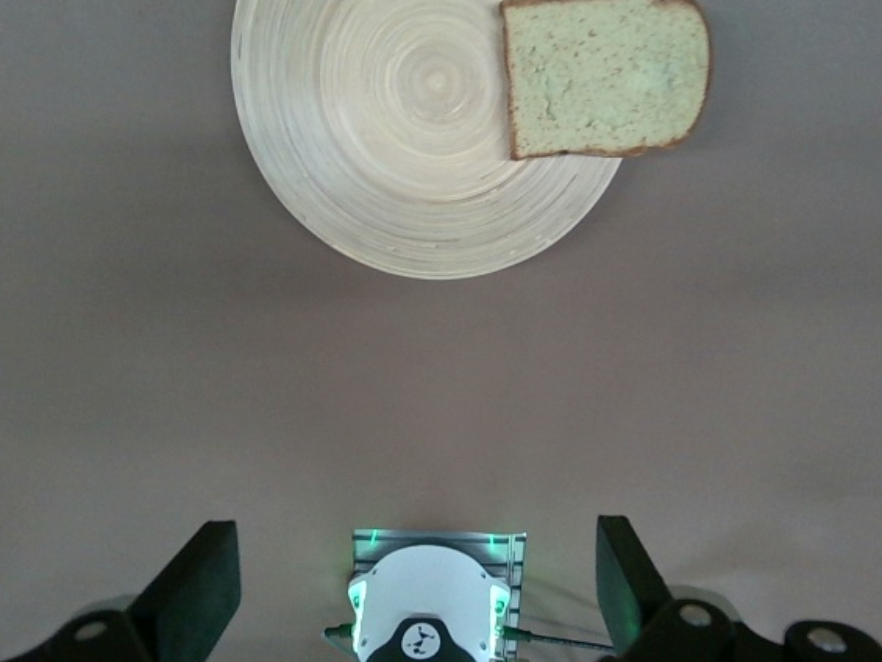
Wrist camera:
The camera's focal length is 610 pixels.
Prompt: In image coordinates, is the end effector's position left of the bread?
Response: yes

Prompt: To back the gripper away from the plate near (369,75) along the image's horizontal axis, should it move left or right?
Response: right

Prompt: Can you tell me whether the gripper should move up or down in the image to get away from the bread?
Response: down

